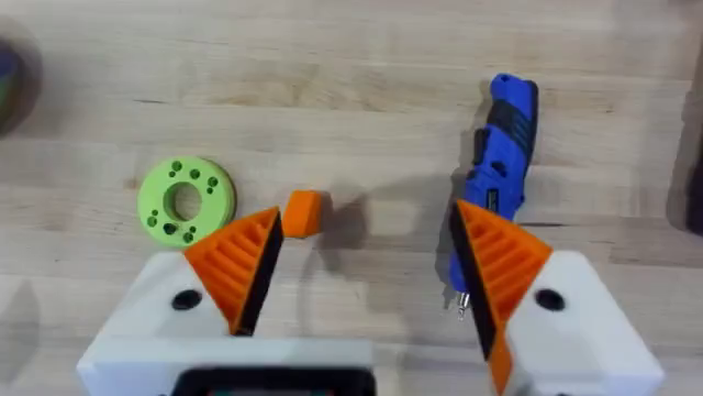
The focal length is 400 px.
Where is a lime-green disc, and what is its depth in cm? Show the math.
Pixel: (191, 171)
Endpoints: (142, 223), (226, 174)
Apparent span = √((226 - 142)² + (223 - 174)²) = 97 px
True span ≈ 9.2 cm
Depth = focal length × true span / apparent span = 400 × 9.2 / 97 = 37.9 cm
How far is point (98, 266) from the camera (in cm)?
40.2
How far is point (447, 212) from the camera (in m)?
0.394
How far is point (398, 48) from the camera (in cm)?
40.6
